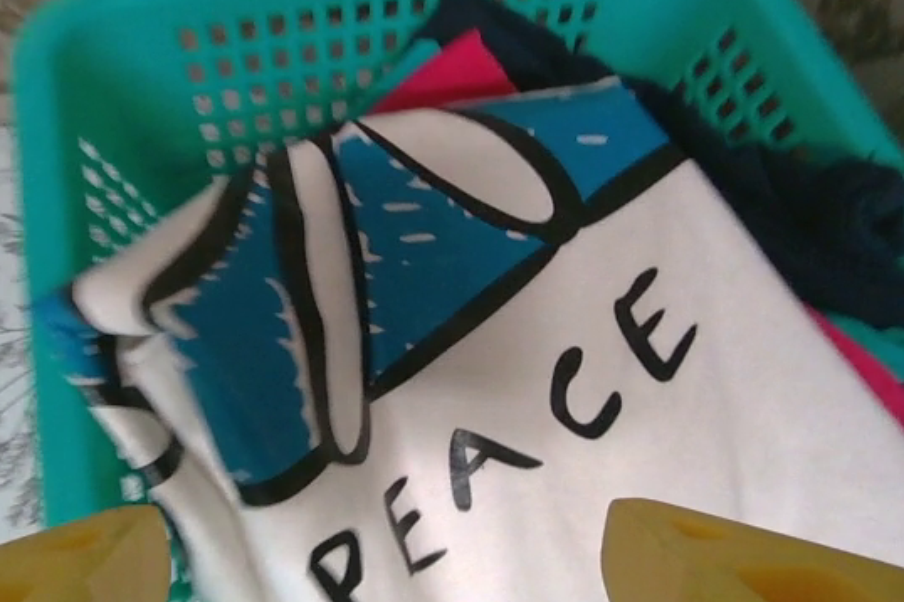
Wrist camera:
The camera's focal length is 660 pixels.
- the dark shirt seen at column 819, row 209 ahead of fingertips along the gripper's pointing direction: 12.0 cm.
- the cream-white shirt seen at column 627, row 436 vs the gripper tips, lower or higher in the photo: Higher.
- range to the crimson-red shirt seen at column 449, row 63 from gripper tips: 18.2 cm.
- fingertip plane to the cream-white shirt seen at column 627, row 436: 7.1 cm.
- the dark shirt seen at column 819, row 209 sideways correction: 13.5 cm right.
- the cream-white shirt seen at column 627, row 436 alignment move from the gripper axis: 6.6 cm right / 3.9 cm down.
